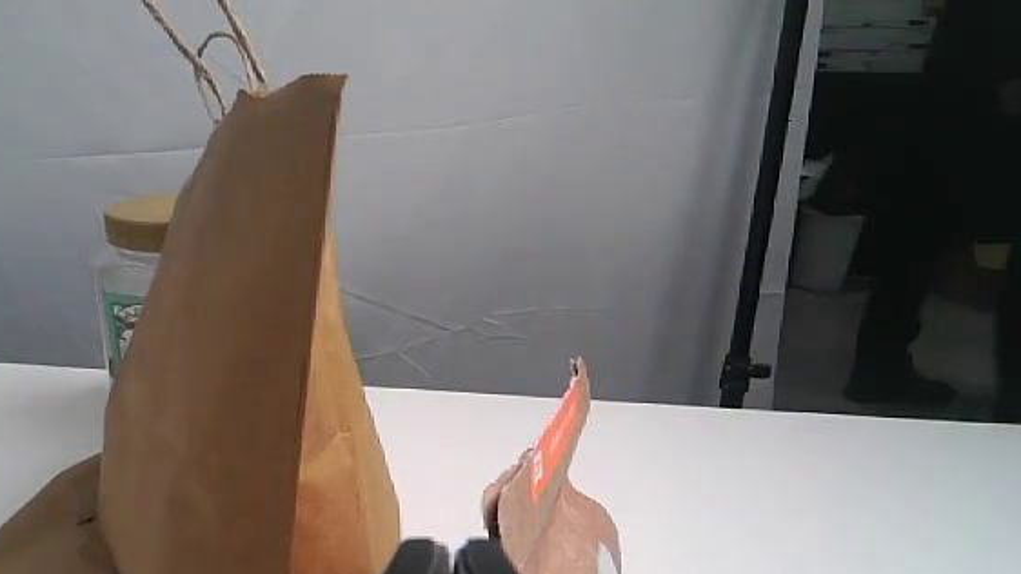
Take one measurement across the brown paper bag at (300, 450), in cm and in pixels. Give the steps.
True size ~ 14.0 cm
Edge pixels: (130, 349), (396, 508)
Apparent size = sqrt((396 - 130)**2 + (508 - 349)**2) = 310 px
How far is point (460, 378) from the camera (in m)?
0.95
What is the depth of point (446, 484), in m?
0.57
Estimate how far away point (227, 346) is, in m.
0.31
